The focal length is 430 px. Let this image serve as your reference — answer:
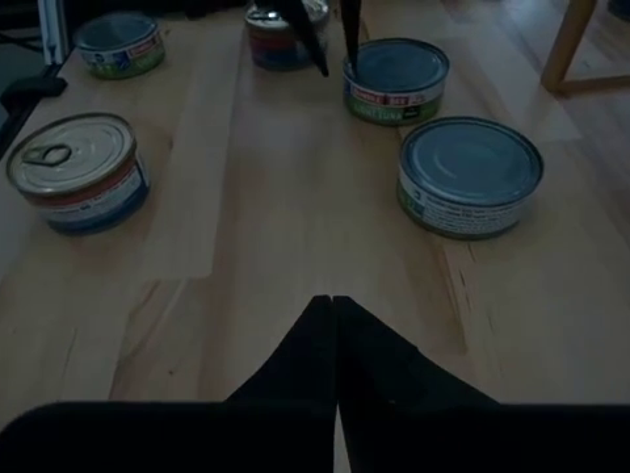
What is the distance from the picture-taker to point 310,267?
0.851ft

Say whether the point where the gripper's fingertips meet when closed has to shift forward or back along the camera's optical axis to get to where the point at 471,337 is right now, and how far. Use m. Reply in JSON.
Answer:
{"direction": "forward", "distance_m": 0.116}

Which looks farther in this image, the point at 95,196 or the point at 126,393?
the point at 95,196

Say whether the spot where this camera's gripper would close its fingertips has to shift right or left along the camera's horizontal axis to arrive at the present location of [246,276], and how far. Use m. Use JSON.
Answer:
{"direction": "left", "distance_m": 0.047}

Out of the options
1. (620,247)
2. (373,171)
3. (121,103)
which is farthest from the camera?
(121,103)

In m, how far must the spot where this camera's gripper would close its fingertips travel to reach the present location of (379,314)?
0.132

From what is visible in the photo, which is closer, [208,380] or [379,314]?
[208,380]

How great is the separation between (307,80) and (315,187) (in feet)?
0.496

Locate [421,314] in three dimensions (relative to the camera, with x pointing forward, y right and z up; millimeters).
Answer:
(235, 58, -43)

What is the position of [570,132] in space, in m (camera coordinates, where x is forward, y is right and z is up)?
(0.334, 0.195, 0.080)

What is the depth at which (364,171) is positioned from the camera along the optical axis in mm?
315

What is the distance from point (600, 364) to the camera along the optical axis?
0.213 metres

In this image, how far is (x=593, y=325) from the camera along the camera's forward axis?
227mm

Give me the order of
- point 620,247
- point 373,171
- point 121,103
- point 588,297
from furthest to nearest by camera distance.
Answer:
point 121,103
point 373,171
point 620,247
point 588,297

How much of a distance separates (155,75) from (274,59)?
127 mm

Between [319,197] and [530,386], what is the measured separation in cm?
16.8

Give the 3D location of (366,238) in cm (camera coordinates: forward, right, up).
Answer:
(27.3, 3.2, -0.1)

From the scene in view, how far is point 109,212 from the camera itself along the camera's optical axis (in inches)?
10.96

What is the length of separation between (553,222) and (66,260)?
314 millimetres

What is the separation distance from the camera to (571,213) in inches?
10.99

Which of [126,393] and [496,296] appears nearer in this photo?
[126,393]

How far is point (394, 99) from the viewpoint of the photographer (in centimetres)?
33.3

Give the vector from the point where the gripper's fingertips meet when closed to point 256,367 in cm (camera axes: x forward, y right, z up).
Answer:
(10.9, -3.5, -4.8)

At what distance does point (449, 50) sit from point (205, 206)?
0.298 m

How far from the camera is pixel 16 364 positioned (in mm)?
223

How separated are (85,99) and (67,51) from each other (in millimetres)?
107

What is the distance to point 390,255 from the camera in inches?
10.33
